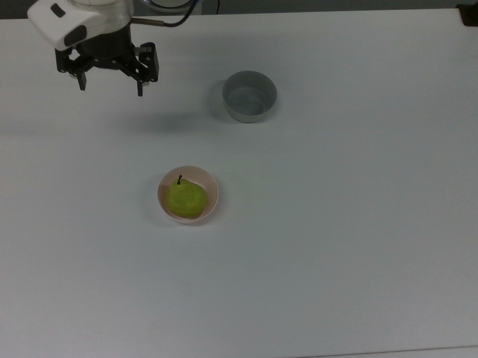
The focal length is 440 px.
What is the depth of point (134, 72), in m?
0.676
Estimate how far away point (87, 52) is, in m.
0.612
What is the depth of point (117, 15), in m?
0.549
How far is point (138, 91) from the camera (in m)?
0.721
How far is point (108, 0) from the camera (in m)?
0.523
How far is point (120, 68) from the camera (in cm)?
66.2
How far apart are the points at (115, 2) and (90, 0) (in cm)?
2.9
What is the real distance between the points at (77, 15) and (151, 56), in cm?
14.1
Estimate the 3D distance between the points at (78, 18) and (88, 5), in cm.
2.0
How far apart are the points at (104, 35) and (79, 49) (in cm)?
8.0
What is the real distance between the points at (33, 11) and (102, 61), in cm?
13.8
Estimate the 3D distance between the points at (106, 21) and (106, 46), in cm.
5.2
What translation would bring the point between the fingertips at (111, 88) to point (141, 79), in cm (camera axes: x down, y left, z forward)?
-0.5, -5.5, -4.2
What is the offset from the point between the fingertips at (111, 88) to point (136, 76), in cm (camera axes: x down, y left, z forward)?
-0.8, -4.9, -5.0
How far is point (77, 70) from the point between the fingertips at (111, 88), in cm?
7.1
